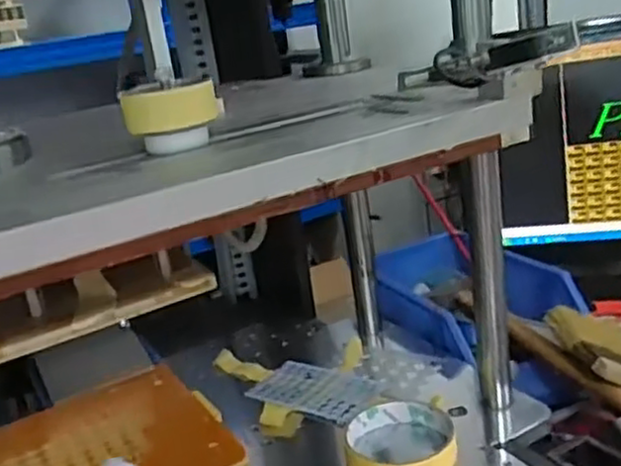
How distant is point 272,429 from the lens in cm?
57.0

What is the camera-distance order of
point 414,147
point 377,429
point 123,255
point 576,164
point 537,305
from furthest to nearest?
1. point 576,164
2. point 537,305
3. point 377,429
4. point 414,147
5. point 123,255

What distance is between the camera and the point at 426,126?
1.144 ft

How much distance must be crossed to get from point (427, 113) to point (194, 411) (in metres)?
0.237

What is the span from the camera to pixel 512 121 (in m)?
0.378

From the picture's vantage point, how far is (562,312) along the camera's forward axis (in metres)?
0.604

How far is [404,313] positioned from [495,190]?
242 mm

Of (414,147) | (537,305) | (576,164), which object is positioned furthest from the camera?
(576,164)

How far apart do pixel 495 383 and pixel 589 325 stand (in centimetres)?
12.1

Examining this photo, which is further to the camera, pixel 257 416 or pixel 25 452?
pixel 257 416

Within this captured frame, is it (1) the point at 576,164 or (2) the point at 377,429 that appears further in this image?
(1) the point at 576,164

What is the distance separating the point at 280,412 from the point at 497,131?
0.323 metres

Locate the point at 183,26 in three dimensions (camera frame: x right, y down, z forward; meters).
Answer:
(-0.133, -0.216, 0.739)

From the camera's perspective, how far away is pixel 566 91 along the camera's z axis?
2.571 feet

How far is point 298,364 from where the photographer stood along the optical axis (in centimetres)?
66.4

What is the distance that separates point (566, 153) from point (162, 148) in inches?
22.32

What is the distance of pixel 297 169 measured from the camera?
0.322 meters

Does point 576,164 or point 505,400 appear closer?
point 505,400

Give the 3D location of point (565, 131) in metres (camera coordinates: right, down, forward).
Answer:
(0.288, -0.115, 0.796)

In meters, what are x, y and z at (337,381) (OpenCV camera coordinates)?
(0.024, 0.133, 0.629)

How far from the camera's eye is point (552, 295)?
703mm

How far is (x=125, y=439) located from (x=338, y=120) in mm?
231

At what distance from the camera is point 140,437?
1.398ft
